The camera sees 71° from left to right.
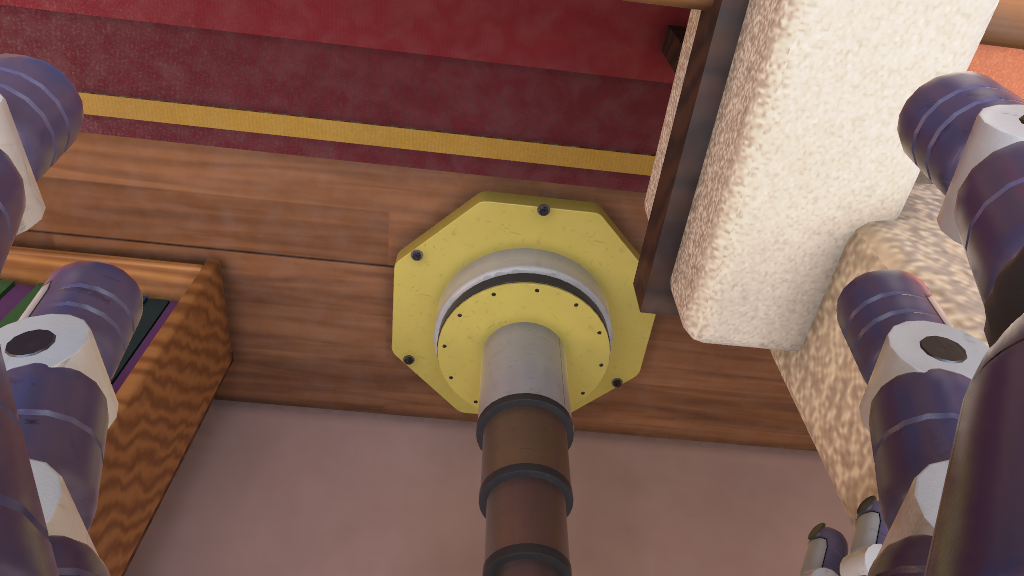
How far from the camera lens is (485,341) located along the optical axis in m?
1.442

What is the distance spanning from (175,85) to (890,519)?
1.389m

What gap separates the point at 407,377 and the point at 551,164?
0.645m

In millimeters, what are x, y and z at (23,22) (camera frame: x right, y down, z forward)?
(-835, -454, 1232)

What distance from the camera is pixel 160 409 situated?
1.287 metres

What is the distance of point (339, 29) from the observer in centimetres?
122.8

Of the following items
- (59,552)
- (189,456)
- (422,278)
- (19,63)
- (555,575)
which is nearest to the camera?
(59,552)

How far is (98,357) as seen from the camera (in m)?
0.182

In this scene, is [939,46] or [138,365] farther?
[138,365]

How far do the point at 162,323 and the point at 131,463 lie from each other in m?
0.343

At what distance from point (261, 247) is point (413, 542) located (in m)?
0.687

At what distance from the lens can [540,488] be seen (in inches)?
43.35

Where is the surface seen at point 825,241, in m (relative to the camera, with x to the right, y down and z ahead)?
(0.241, -0.036, 0.554)

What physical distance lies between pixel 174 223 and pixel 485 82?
2.336ft

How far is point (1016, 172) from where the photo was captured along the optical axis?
13.4 cm

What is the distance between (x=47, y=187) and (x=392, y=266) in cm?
69.4

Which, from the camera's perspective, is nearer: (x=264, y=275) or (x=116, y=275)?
(x=116, y=275)

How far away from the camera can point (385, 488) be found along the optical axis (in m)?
1.581

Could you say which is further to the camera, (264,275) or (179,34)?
(264,275)

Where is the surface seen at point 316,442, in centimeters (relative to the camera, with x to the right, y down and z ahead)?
(-45.2, 35.8, 166.8)

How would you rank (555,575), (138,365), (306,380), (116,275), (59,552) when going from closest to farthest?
(59,552) → (116,275) → (555,575) → (138,365) → (306,380)

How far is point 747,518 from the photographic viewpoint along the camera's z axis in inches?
64.10

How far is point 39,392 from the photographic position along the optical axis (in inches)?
6.28
